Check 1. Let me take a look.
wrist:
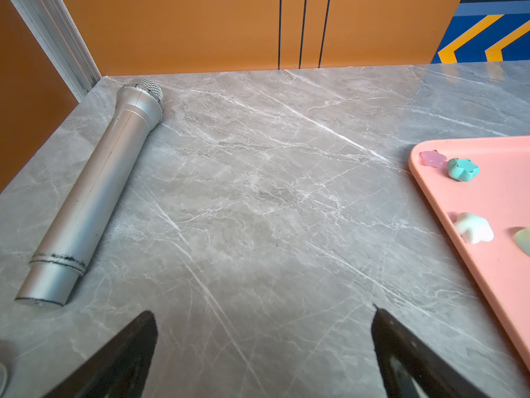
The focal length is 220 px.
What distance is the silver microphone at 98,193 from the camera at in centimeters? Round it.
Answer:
about 18 cm
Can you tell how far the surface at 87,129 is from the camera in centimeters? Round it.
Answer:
about 27 cm
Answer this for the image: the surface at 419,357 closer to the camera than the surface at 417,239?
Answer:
yes
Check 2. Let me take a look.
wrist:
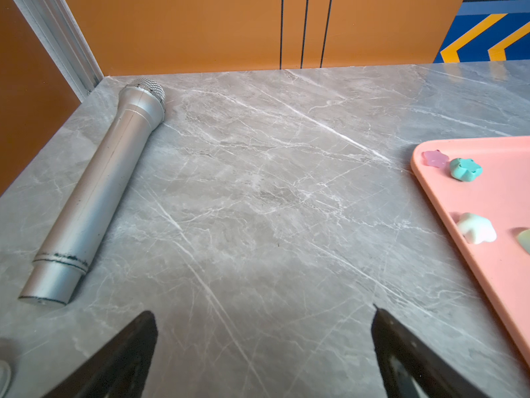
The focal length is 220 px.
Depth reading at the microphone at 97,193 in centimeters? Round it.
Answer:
about 18 cm
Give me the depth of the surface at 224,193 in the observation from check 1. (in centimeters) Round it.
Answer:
about 21 cm
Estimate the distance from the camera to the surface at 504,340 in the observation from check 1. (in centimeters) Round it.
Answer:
about 14 cm
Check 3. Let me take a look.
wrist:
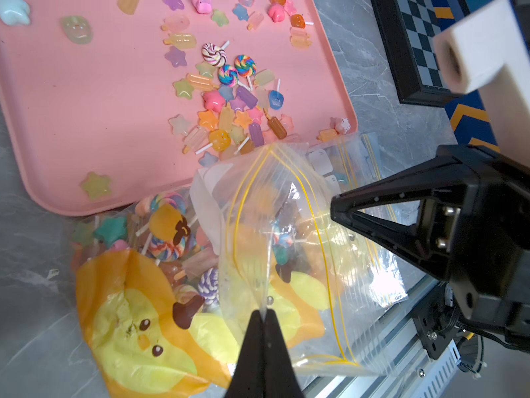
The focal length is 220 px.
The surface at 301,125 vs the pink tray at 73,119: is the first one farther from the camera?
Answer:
yes
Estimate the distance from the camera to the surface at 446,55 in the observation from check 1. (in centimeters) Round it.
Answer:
about 39 cm
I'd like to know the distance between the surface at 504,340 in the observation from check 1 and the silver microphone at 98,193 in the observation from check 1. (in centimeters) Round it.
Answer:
about 29 cm
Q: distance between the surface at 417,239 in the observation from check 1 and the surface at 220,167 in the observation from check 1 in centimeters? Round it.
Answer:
about 19 cm
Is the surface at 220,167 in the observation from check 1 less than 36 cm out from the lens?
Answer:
yes
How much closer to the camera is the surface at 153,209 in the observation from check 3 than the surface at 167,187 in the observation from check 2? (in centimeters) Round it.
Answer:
5 cm
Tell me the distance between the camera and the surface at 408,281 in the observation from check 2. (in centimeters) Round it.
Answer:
about 16 cm
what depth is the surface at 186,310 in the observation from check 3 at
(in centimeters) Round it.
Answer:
about 16 cm
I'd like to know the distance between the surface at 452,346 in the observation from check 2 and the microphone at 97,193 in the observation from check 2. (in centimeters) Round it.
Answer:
about 27 cm
